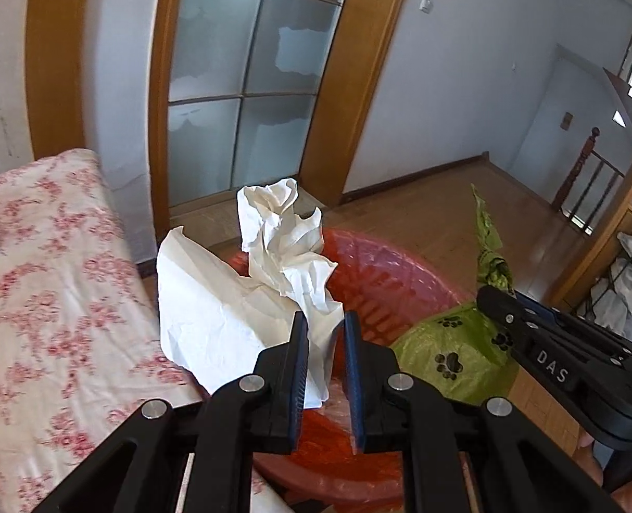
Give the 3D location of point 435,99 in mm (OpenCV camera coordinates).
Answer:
(777, -1020, 1807)

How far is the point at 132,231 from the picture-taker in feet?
3.226

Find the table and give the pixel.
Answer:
(63, 298)

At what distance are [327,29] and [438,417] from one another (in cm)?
167.0

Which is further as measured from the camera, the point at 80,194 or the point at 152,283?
the point at 152,283

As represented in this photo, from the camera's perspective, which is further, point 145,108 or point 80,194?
point 145,108

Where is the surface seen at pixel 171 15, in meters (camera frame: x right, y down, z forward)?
(-0.387, -0.618, 0.595)

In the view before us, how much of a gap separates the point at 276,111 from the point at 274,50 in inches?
12.51

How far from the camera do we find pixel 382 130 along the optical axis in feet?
5.423

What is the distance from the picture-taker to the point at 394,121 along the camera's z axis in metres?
1.675

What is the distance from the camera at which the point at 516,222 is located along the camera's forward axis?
235.6 centimetres

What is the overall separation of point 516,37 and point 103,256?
334.0 cm

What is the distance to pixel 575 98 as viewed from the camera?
10.471 feet

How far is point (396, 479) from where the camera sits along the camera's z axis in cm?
17.9

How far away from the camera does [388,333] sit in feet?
1.362

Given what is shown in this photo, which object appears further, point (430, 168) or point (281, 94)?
point (430, 168)

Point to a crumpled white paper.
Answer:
(235, 309)

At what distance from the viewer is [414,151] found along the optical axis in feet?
6.748

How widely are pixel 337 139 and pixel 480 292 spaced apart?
150.0cm
